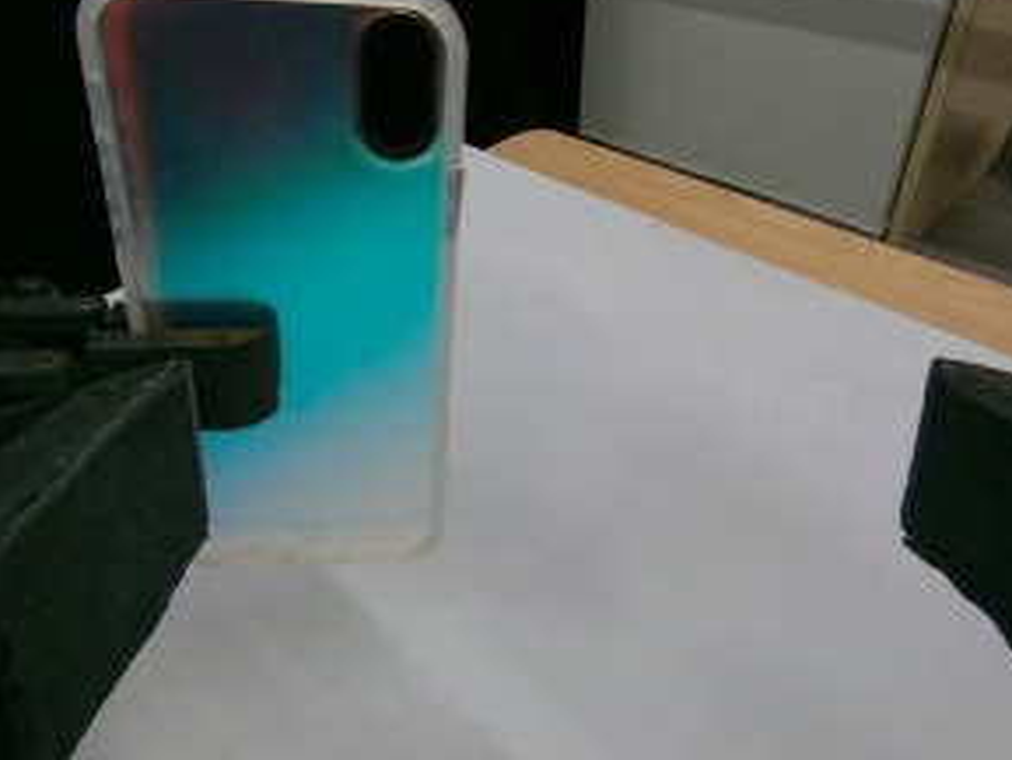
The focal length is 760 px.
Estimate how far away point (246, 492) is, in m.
0.205
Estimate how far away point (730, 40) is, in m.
1.494
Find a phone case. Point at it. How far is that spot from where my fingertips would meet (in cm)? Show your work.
Where the fingertips would meet: at (544, 383), depth ≈ 11.2 cm
Phone case: at (281, 218), depth ≈ 16.9 cm
Ahead = object depth - fingertip depth = 16.9 - 11.2 = 5.7 cm
Right of the fingertips ≈ -5.4 cm
Down from the fingertips ≈ -3.3 cm
Total distance = √(ahead² + right² + down²) = √(5.7² + (-5.4)² + (-3.3)²) = 8.5 cm
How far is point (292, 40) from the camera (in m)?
0.150
